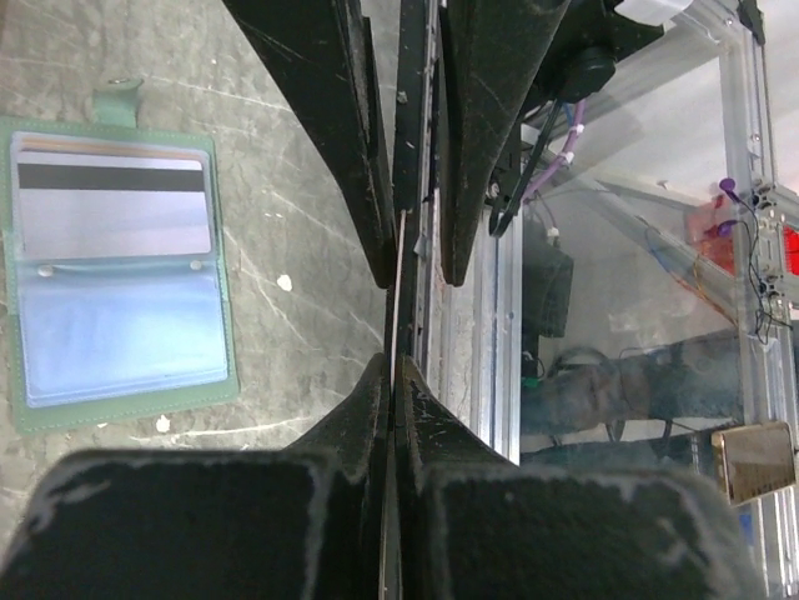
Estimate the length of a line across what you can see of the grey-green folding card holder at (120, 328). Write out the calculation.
True size ≈ 17.8 cm
Edge pixels: (93, 95), (127, 418)
Size in pixels = √((127 - 93)² + (418 - 95)²) = 325 px
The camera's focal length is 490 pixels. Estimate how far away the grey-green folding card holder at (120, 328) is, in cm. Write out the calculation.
Depth = focal length · true size / size in pixels = 490 · 17.8 / 325 = 26.8 cm
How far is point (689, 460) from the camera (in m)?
0.52
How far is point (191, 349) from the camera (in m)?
0.27
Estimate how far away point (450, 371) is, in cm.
36.3
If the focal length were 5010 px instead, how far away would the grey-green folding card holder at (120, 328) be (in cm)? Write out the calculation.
Depth = focal length · true size / size in pixels = 5010 · 17.8 / 325 = 274.4 cm
